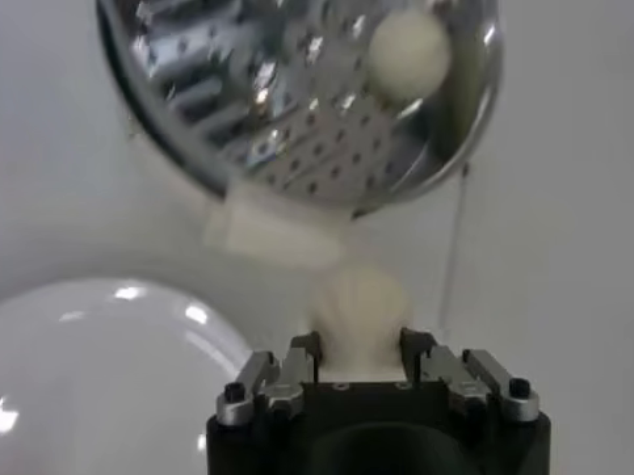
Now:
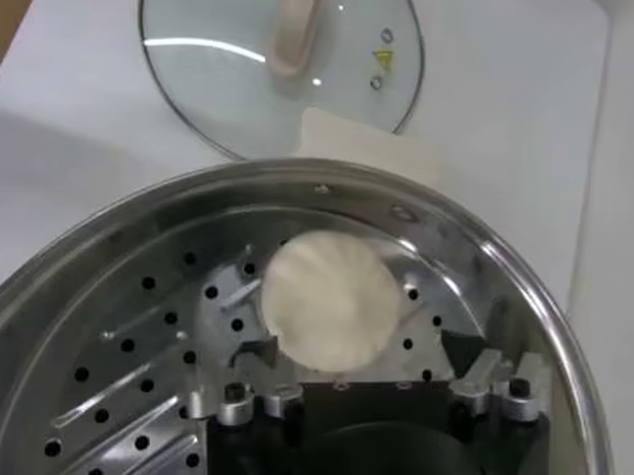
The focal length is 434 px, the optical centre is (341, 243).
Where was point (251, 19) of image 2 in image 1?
out of view
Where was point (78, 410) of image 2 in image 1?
out of view
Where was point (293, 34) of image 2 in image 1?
out of view
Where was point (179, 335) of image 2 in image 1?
out of view
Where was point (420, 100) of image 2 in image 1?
out of view
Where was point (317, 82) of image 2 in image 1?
out of view
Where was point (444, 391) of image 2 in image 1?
on the gripper
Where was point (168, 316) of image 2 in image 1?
out of view
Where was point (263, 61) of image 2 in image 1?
out of view
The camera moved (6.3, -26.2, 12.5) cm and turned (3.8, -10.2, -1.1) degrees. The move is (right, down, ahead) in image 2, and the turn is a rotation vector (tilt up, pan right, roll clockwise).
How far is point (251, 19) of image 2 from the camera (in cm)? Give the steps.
Same point in image 1: out of view, so can't triangulate
Estimated depth ~ 43.1 cm
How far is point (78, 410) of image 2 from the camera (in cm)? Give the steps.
Same point in image 1: out of view, so can't triangulate
Estimated depth ~ 21.5 cm
